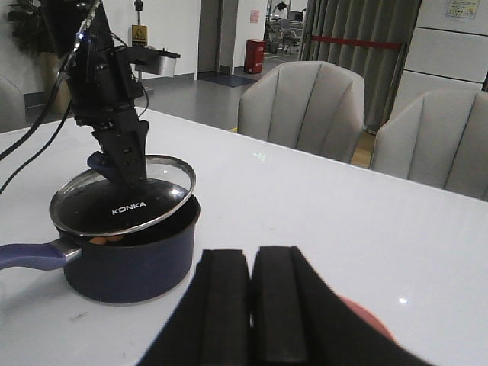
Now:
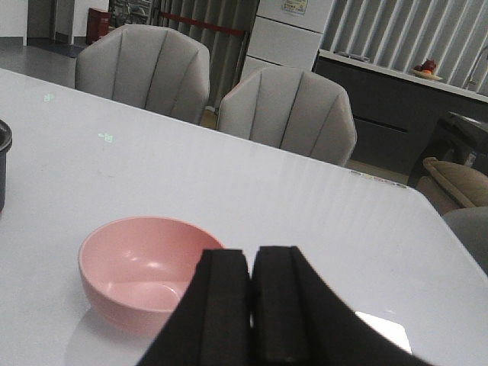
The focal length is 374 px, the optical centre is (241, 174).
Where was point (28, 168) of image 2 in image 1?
[206, 220]
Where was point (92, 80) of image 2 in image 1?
[252, 119]
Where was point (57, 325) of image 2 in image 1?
out of view
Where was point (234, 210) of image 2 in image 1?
[396, 271]
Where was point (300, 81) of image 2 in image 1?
[473, 105]
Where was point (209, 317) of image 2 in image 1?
on the gripper
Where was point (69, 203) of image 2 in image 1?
hidden
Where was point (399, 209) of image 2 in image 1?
out of view
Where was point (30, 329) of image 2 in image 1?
out of view
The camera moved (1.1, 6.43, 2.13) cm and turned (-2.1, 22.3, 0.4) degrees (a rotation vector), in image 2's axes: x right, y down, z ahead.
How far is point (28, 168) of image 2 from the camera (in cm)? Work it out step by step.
In image 1: (206, 220)
Lens distortion: small
Without the rotation = (206, 220) rotated by (2.1, -22.3, -0.4) degrees = (46, 212)
Parallax in y = 212 − 168 = 44 px
Pixels from centre = 212 − 174 = 38 px
Depth = (focal length × move down − pixels from centre × move ahead) / parallax = (374 × 6.43 − 38 × 2.13) / 44 = (2404.82 − 80.94) / 44 = 2323.88 / 44 = 52.8 cm
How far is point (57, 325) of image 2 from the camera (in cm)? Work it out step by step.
In image 1: out of view, so can't triangulate
Depth by eye ≈ 31.4 cm
